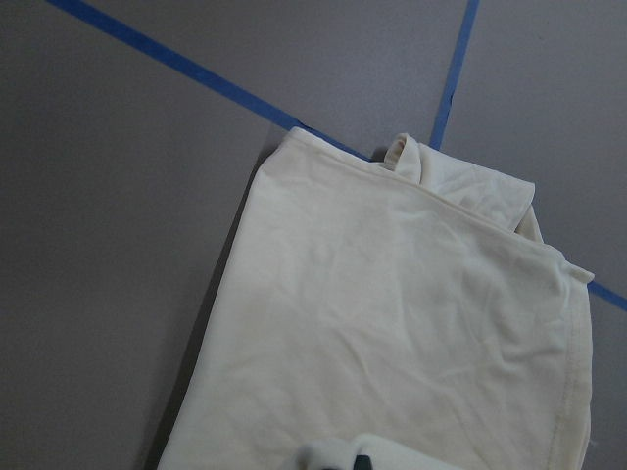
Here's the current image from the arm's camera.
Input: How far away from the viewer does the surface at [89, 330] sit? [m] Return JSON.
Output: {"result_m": 0.229}
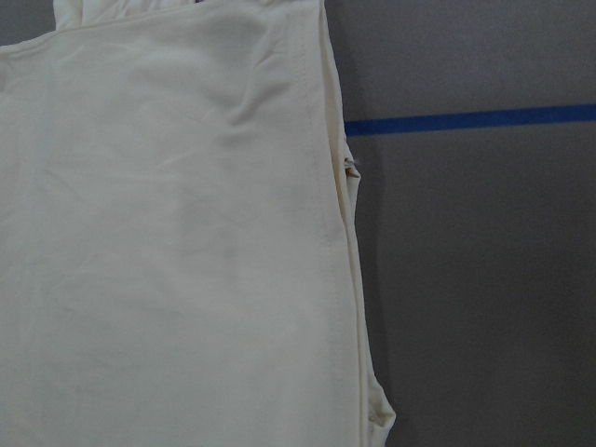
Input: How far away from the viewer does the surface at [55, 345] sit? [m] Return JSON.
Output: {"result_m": 0.329}
